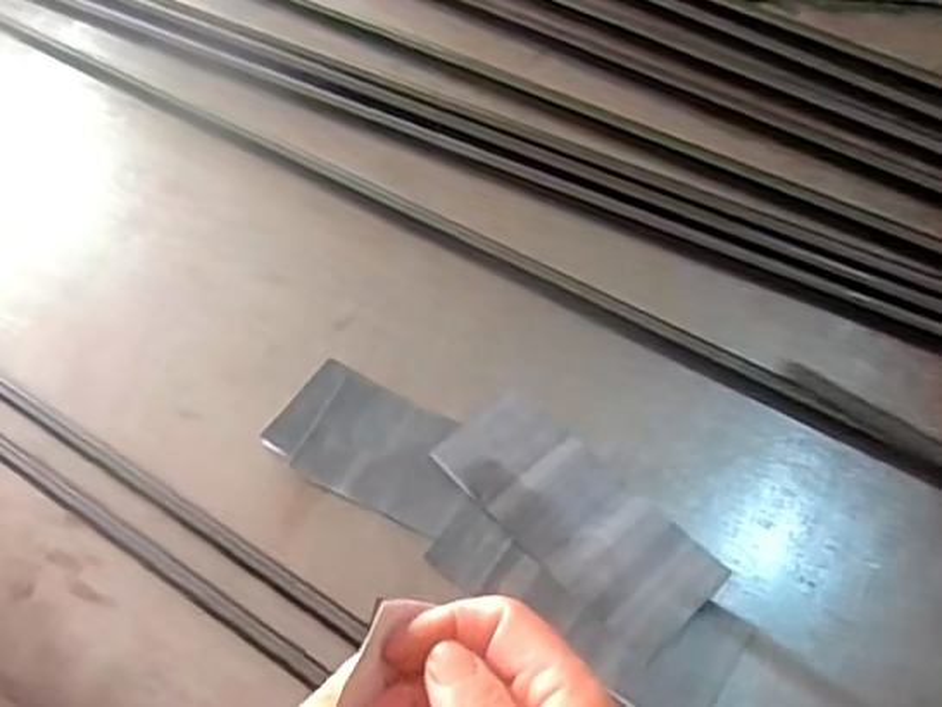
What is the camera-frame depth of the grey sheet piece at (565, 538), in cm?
53.1
